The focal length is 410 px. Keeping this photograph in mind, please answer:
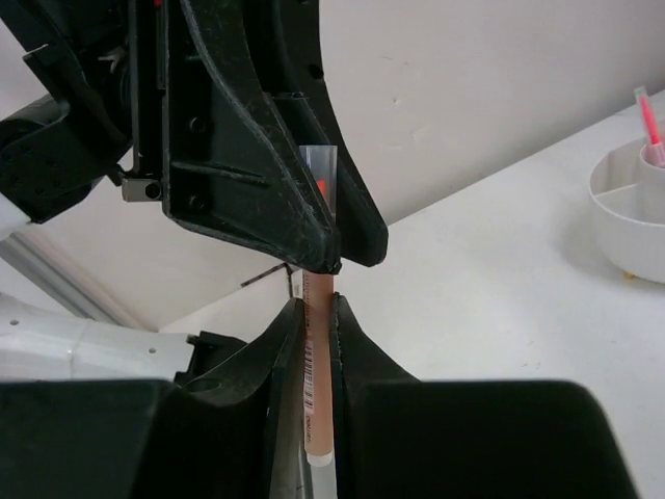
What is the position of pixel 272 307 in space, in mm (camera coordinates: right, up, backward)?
(-98, -87, -652)

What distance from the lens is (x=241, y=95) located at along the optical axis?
13.2cm

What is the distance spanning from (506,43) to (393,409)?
0.66 m

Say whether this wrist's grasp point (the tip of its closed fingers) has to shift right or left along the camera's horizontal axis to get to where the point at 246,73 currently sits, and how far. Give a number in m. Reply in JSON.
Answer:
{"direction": "left", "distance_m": 0.024}

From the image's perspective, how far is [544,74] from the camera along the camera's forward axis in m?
0.60

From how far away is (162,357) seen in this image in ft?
1.27

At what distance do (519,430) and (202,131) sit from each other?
15.0 centimetres

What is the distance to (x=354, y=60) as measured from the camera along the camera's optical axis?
55.2 cm

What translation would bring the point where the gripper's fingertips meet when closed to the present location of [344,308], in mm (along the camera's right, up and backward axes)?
(8, 2, 21)

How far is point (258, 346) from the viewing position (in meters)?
0.10

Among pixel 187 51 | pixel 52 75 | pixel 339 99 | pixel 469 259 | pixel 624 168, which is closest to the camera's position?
pixel 187 51

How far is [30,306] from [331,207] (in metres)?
0.39

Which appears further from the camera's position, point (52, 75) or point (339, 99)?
point (339, 99)

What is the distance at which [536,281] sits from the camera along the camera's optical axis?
0.47m

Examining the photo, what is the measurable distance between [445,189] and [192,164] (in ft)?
1.92

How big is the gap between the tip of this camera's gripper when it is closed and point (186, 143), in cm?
7.8

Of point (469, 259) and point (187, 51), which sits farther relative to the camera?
point (469, 259)

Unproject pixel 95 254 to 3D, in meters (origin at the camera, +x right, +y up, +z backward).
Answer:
(-0.384, -0.003, -0.652)

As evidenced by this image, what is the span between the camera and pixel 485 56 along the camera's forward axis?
22.65 inches

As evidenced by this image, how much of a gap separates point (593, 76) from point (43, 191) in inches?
28.13

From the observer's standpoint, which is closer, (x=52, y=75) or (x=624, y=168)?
(x=52, y=75)

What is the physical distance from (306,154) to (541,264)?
431 millimetres

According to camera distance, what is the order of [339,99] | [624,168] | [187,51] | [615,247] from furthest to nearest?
[339,99]
[624,168]
[615,247]
[187,51]

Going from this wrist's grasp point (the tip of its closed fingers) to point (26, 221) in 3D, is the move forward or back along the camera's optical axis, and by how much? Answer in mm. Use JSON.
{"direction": "forward", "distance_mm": 109}

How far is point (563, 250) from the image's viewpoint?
18.94 inches

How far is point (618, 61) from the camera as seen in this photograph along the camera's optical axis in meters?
0.61

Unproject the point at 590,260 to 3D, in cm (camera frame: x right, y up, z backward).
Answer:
(28.6, -0.9, -45.5)
